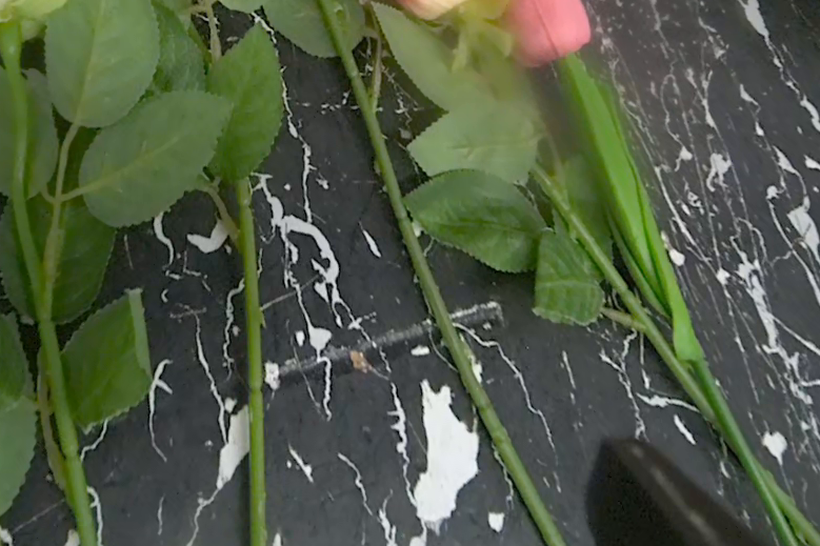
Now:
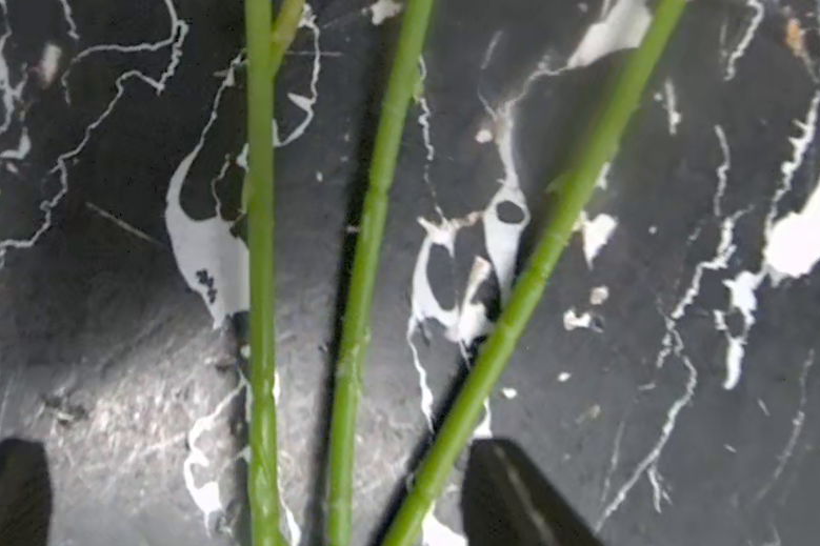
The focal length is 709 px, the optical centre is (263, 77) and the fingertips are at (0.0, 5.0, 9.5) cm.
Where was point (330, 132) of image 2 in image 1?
out of view
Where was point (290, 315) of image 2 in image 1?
out of view
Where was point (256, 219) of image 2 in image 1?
out of view
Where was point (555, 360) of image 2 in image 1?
out of view
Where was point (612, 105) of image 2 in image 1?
[254, 499]
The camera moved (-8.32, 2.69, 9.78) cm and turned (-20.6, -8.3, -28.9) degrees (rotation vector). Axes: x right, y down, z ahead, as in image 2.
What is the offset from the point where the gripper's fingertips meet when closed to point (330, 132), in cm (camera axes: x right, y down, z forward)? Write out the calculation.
In image 1: out of view, so can't triangulate
Depth ≈ 14.2 cm
Right of the camera = (x - centre x) × depth / focal length = (330 - 263) × 14.2 / 709 = 1.3 cm
Down from the camera = (y - centre y) × depth / focal length = (132 - 77) × 14.2 / 709 = 1.1 cm
From the fingertips = (right, down, depth) - fingertips = (1.3, 1.1, 14.2) - (0.0, 5.0, 9.5) = (1.3, -3.9, 4.7) cm
Between the fingers? no
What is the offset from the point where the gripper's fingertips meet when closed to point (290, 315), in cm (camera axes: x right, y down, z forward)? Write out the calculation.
In image 1: out of view, so can't triangulate
Depth ≈ 14.2 cm
Right of the camera ≈ 0.5 cm
Down from the camera ≈ 4.5 cm
From the fingertips = (right, down, depth) - fingertips = (0.5, 4.5, 14.2) - (0.0, 5.0, 9.5) = (0.5, -0.5, 4.7) cm
Between the fingers? no
